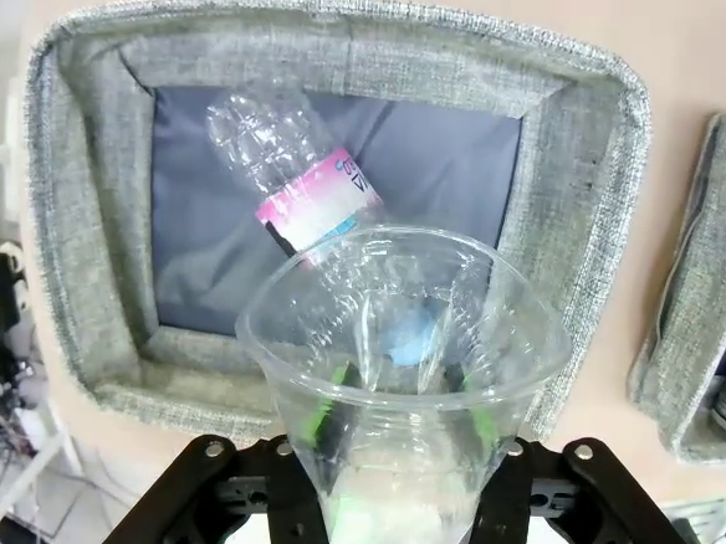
Depth of point 19,49 from the viewer?
23.1 cm.

From the camera's point of view, which is nearer: point 250,461 or point 100,498?
Point 250,461 is closer.

how far away is point 427,421 from the camera in this shot
9.8 cm from the camera.

quick q: point 701,46 under 38 cm from the cam? Yes or no?
yes

